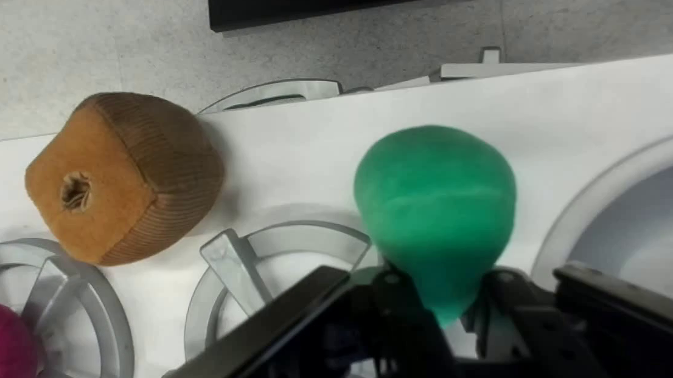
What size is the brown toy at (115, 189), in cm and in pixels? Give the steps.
Physical span ≈ 8.6 cm
Endpoints: (63, 247), (187, 110)
Apparent span = sqrt((187 - 63)^2 + (247 - 110)^2) = 185 px
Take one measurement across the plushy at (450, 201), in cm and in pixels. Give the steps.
Physical span ≈ 4.9 cm
Endpoints: (384, 257), (504, 157)
Apparent span = sqrt((504 - 384)^2 + (257 - 157)^2) = 156 px
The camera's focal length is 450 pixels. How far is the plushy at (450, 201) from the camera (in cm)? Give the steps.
Distance = focal length * physical span / apparent span = 450 * 4.9 / 156 = 14.1 cm
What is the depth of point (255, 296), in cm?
20.8
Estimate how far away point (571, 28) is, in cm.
58.8
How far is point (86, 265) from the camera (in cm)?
25.2
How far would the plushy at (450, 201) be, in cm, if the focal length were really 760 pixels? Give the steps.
Distance = focal length * physical span / apparent span = 760 * 4.9 / 156 = 23.9 cm
